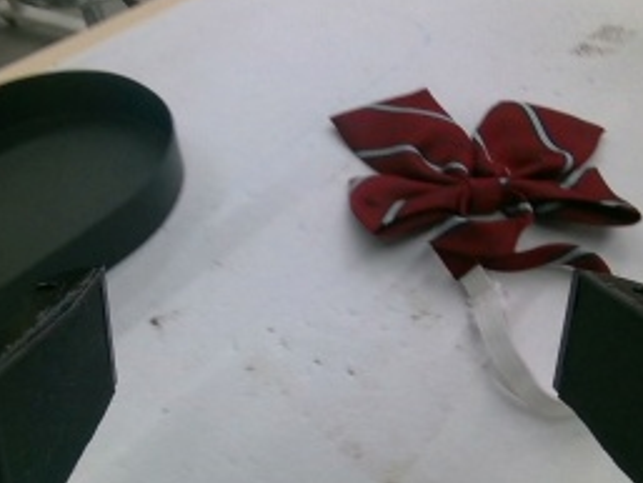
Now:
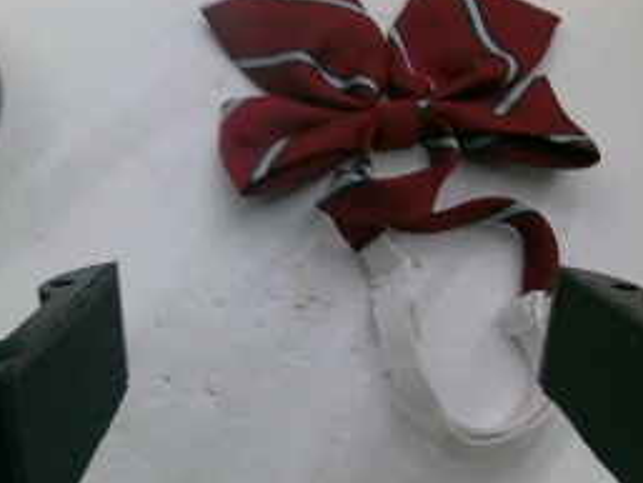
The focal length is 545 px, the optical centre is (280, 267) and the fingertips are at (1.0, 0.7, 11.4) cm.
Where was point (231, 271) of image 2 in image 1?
[361, 291]
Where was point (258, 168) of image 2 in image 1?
[386, 217]
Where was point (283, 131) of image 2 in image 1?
[400, 196]
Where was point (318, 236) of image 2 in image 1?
[427, 270]
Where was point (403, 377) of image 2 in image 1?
[500, 361]
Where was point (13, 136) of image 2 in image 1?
[194, 197]
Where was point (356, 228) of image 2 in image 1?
[457, 261]
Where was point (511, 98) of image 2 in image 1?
[570, 181]
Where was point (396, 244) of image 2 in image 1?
[488, 274]
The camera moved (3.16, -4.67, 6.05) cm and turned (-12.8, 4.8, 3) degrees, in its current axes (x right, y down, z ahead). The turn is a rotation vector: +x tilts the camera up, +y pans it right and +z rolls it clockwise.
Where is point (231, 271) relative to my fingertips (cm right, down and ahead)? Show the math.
Same point in image 1: (361, 291)
Lens distortion: small
With the camera's turn undone = (361, 291) rotated by (12.8, -4.8, -3) degrees = (313, 165)
Parallax in y = 165 - 271 = -106 px
Pixels from centre = 165 - 267 = -102 px
Depth = (focal length × move down - pixels from centre × move ahead) / parallax = (545 × (-4.67) - (-102) × 6.05) / (-106) = (-2545.15 - (-617.1)) / (-106) = -1928.05 / (-106) = 18.2 cm
Right of the camera = (x - centre x) × depth / focal length = (231 - 280) × 18.2 / 545 = -1.6 cm
Down from the camera = (y - centre y) × depth / focal length = (271 - 267) × 18.2 / 545 = 0.1 cm
Offset = (right, down, depth) - fingertips = (-1.6, 0.1, 18.2) - (1.0, 0.7, 11.4) = (-2.6, -0.6, 6.8) cm
Between the fingers? no
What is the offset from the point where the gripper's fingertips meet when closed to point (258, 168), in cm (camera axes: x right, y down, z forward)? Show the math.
Same point in image 1: (386, 217)
Lens distortion: small
With the camera's turn undone = (386, 217) rotated by (12.8, -4.8, -3) degrees = (337, 86)
Parallax in y = 86 - 168 = -82 px
Pixels from centre = 86 - 267 = -181 px
Depth = (focal length × move down - pixels from centre × move ahead) / parallax = (545 × (-4.67) - (-181) × 6.05) / (-82) = (-2545.15 - (-1095.05)) / (-82) = -1450.1 / (-82) = 17.7 cm
Right of the camera = (x - centre x) × depth / focal length = (258 - 280) × 17.7 / 545 = -0.7 cm
Down from the camera = (y - centre y) × depth / focal length = (168 - 267) × 17.7 / 545 = -3.2 cm
Offset = (right, down, depth) - fingertips = (-0.7, -3.2, 17.7) - (1.0, 0.7, 11.4) = (-1.7, -3.9, 6.3) cm
Between the fingers? no
